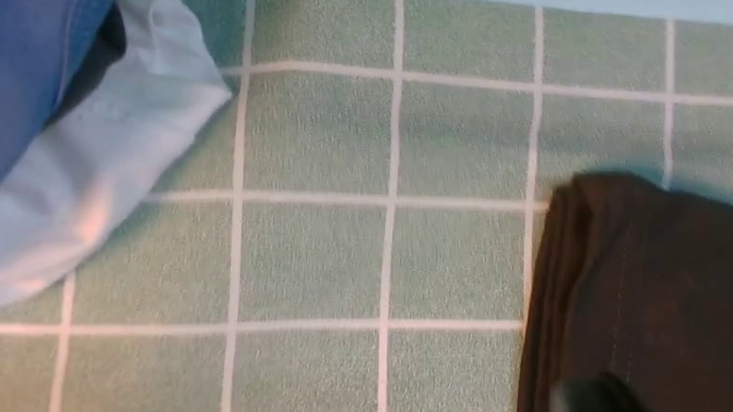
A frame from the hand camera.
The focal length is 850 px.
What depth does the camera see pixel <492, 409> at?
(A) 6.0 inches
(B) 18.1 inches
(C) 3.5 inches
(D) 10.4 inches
D

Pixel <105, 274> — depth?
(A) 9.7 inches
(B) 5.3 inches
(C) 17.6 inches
A

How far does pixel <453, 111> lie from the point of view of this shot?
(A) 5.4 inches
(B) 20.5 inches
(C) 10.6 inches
C

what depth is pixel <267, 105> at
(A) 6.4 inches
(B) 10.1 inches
B

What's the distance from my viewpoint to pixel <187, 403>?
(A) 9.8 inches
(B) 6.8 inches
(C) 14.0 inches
A

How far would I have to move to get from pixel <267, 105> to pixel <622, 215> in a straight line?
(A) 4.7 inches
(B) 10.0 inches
A

